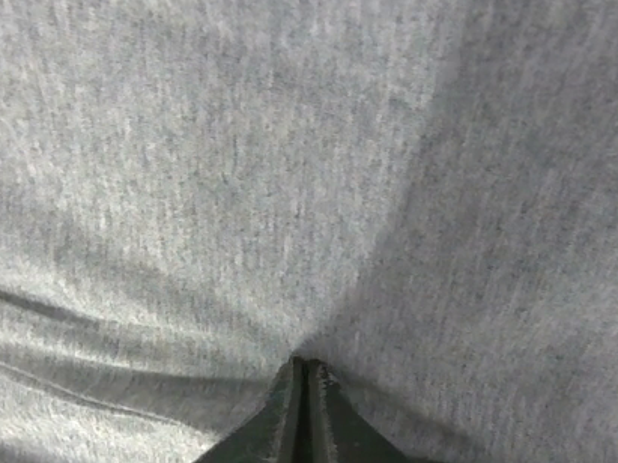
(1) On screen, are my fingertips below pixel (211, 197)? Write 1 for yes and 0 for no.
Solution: 1
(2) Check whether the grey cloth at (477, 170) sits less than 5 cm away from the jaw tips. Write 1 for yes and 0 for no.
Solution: 0
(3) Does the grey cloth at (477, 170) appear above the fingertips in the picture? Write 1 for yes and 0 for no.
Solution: 1
